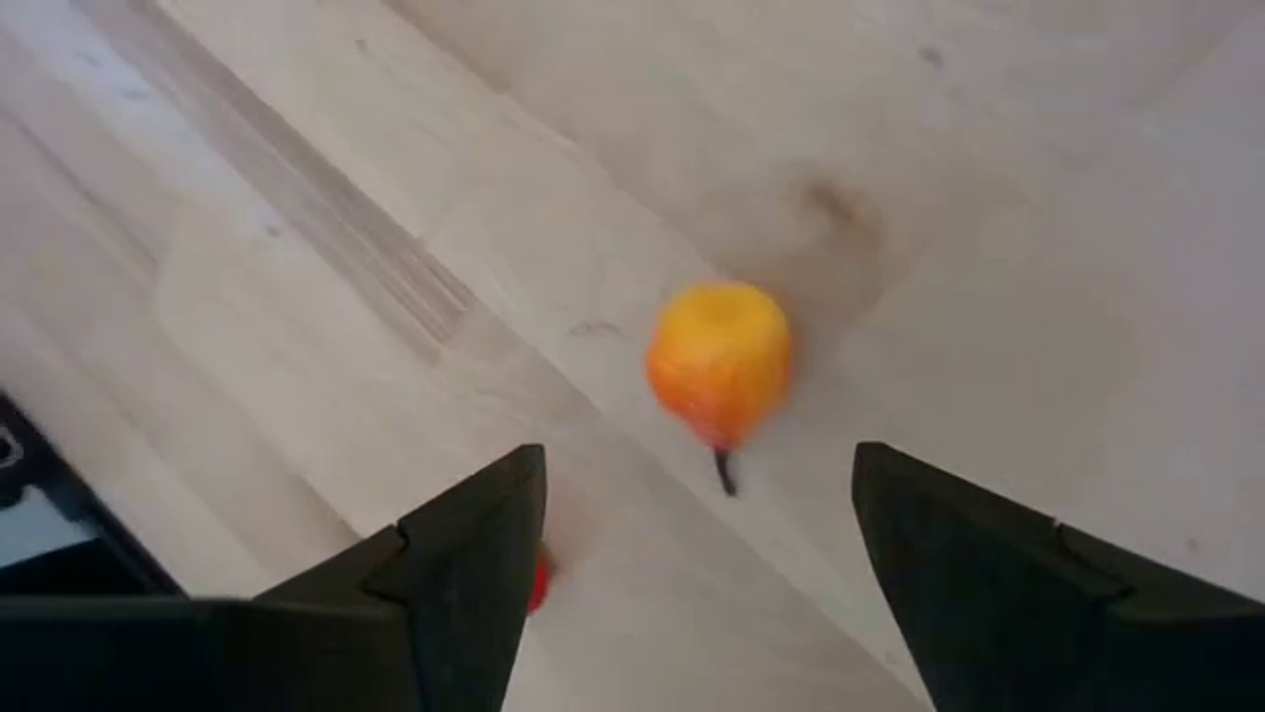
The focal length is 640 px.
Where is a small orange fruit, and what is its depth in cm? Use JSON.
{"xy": [718, 358], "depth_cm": 12.7}
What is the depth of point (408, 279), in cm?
18.8
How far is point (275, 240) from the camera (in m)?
0.205
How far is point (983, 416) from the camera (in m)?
0.138
